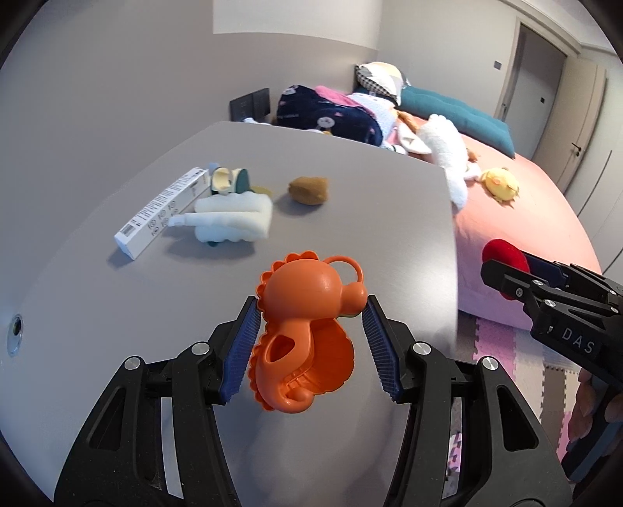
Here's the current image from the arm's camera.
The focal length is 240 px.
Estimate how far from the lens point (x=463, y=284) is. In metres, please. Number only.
0.855
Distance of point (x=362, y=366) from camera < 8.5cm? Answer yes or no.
no
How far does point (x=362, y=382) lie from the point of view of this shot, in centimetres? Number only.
15.2
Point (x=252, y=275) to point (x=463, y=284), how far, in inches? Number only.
37.4
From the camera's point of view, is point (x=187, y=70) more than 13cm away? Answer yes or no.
yes
